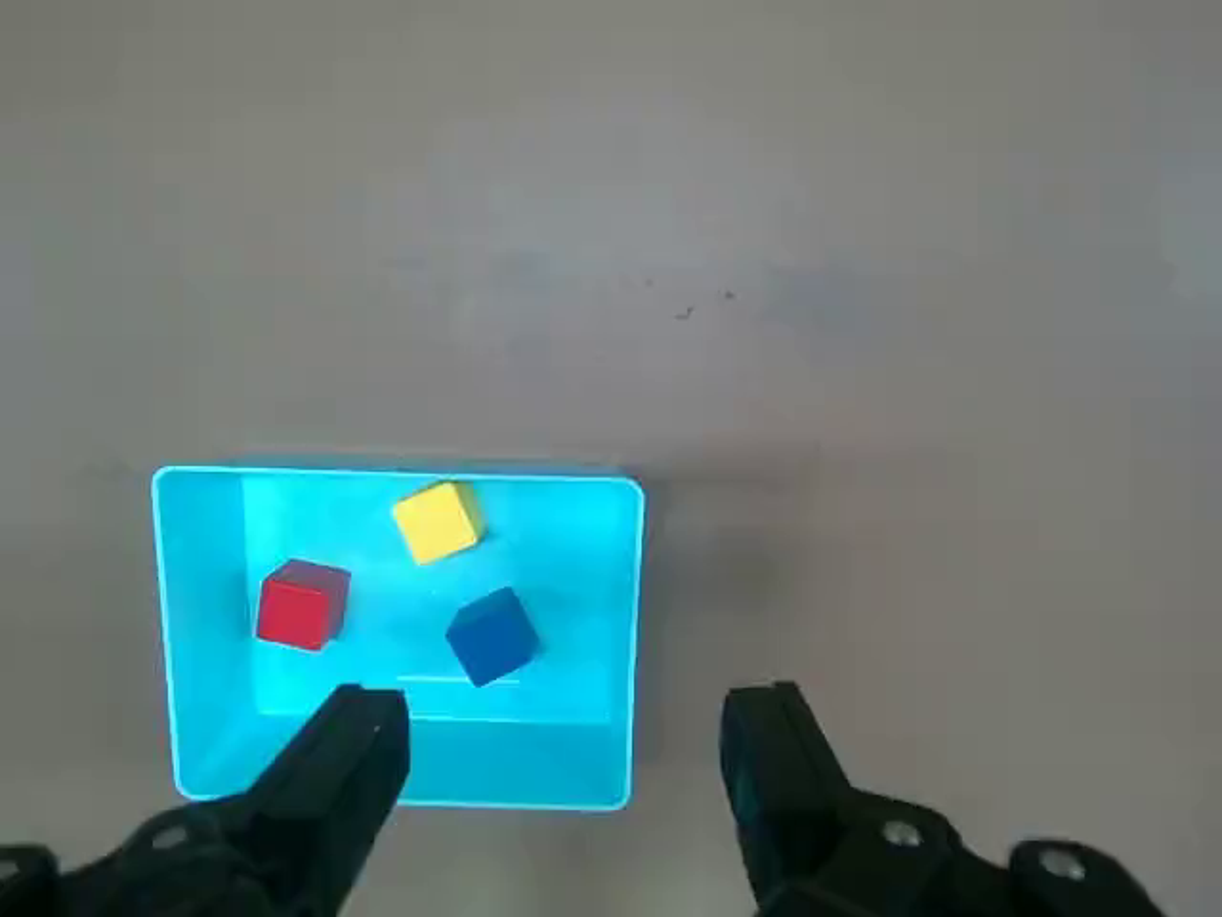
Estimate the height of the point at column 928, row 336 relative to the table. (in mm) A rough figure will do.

0 millimeters

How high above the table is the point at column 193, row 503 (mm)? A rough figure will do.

65 millimeters

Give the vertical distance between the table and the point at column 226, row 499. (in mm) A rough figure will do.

22 millimeters

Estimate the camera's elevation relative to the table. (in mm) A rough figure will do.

571 millimeters

